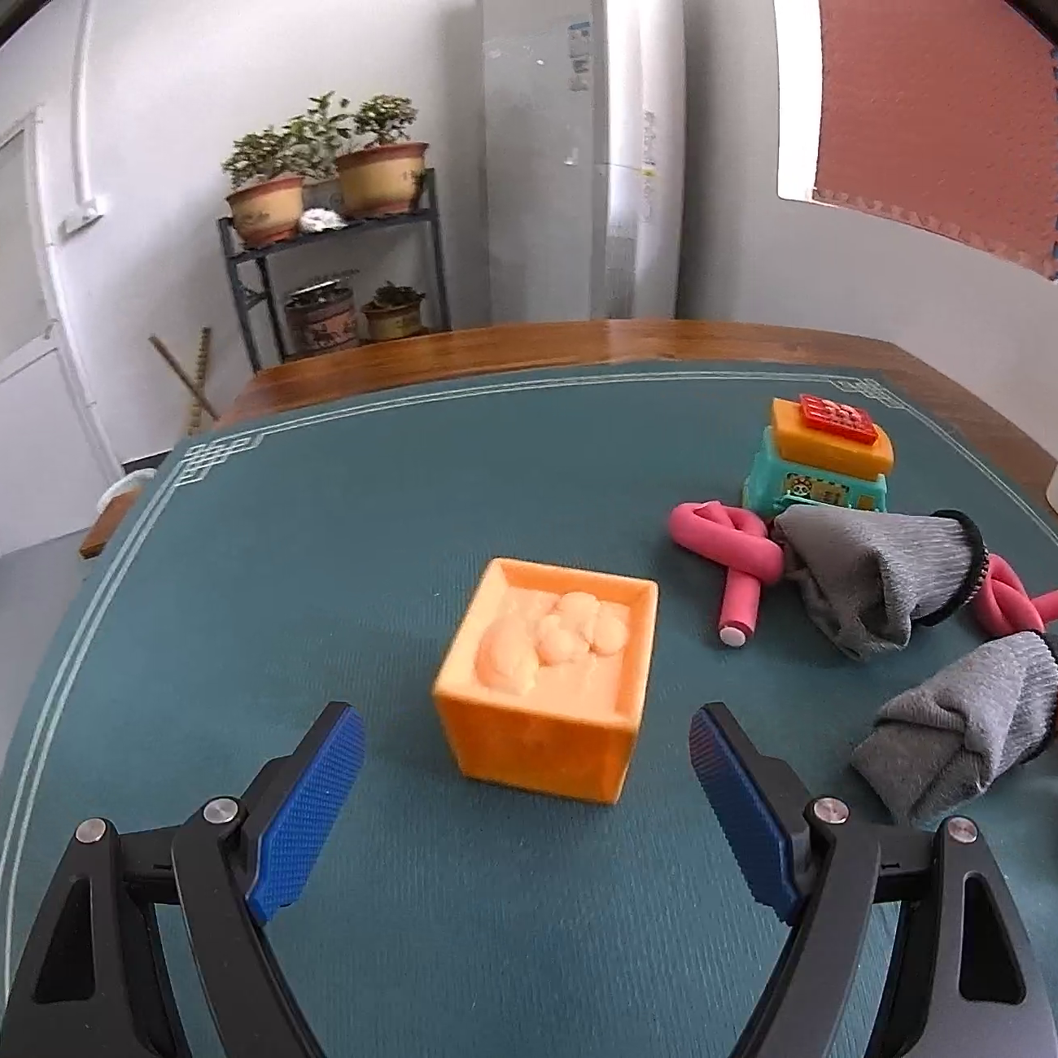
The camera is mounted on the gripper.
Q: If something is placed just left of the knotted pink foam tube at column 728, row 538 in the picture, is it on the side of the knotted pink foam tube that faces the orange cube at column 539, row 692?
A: yes
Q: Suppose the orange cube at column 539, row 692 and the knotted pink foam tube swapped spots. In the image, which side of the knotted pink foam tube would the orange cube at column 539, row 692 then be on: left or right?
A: right
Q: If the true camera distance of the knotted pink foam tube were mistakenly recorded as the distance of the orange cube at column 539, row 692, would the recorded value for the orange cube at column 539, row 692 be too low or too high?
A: too high
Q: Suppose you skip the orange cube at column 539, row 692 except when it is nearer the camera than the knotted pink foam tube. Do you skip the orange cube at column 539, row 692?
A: no
